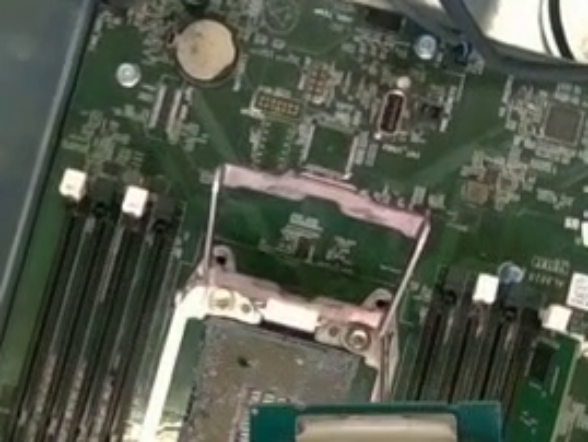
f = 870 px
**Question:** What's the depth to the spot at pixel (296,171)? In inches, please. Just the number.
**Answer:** 11.5

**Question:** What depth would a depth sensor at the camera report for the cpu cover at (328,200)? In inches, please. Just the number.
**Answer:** 11.4

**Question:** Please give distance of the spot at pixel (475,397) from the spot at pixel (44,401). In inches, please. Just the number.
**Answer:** 5.6

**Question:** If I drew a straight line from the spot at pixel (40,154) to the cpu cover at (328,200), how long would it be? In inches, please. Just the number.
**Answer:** 3.8

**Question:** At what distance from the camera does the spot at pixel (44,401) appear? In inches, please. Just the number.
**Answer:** 11.5

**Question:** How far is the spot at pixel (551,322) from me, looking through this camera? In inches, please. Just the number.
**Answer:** 10.6

